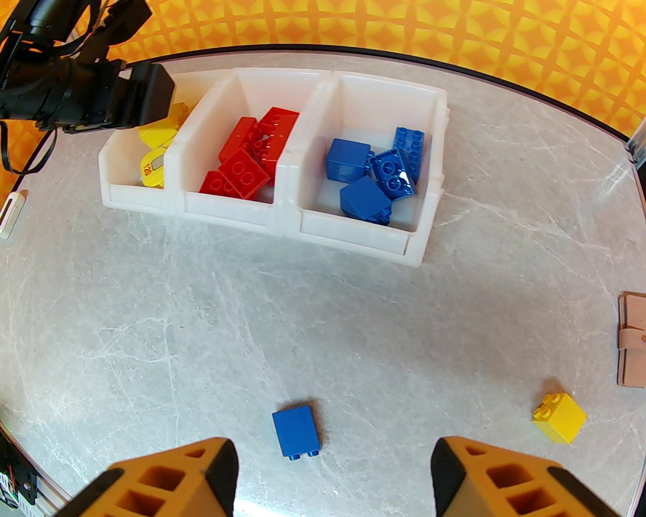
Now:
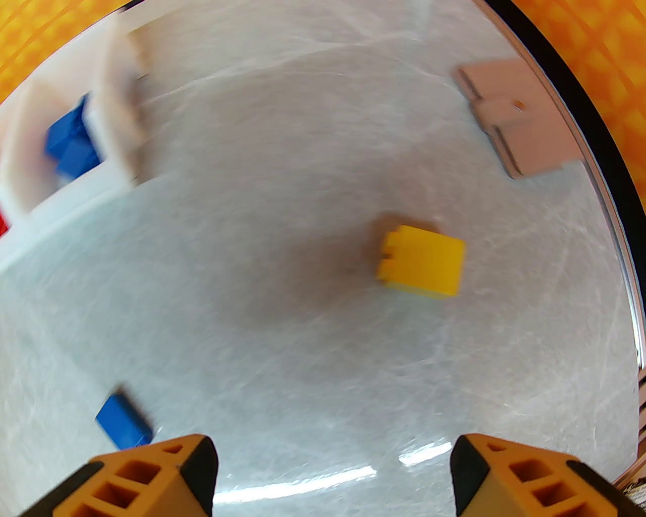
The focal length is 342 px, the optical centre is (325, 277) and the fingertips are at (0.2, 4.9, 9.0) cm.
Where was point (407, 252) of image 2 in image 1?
[561, 409]
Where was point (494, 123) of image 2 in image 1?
[626, 346]
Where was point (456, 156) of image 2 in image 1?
[598, 357]
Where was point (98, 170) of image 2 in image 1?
[399, 234]
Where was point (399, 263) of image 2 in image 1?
[556, 412]
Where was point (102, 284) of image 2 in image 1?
[338, 314]
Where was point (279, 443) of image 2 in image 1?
[420, 493]
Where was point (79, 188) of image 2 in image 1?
[373, 233]
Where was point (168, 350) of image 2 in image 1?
[379, 396]
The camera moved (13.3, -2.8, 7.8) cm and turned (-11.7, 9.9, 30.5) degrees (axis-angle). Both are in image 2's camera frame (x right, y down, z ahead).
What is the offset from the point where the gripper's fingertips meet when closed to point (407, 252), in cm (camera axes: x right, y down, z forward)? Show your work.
Match in image 1: (561, 409)
Lens distortion: too large to triangulate
Depth by eye: about 17.7 cm
Right of the camera = (x - centre x) * depth / focal length = (407 - 325) * 17.7 / 342 = 4.2 cm
Down from the camera = (y - centre y) * depth / focal length = (252 - 277) * 17.7 / 342 = -1.3 cm
From the fingertips = (right, down, depth) - fingertips = (4.2, -1.3, 17.7) - (0.2, 4.9, 9.0) = (4.0, -6.2, 8.7) cm
Between the fingers? no
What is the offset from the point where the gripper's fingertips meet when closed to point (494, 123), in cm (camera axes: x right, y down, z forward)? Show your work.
Match in image 1: (626, 346)
Lens distortion: too large to triangulate
Depth by eye: about 20.4 cm
Right of the camera: about 12.3 cm
Down from the camera: about -11.1 cm
From the fingertips = (right, down, depth) - fingertips = (12.3, -11.1, 20.4) - (0.2, 4.9, 9.0) = (12.1, -16.0, 11.4) cm
Between the fingers? no
